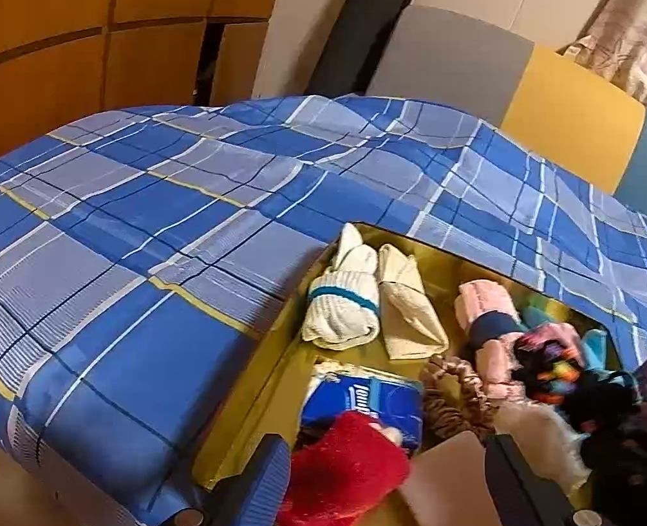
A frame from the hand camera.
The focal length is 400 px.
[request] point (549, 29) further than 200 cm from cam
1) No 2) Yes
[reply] 1) No
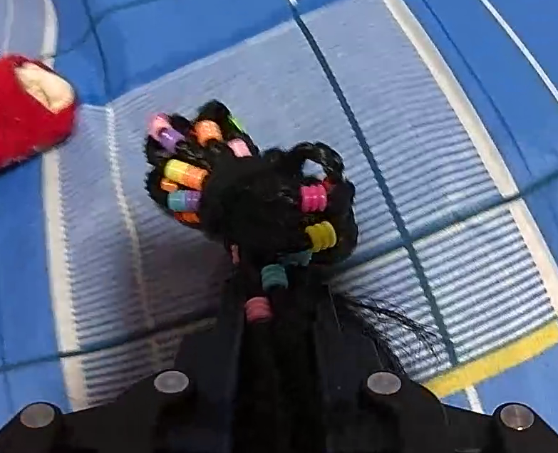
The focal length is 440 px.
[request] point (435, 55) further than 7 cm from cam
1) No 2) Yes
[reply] 2) Yes
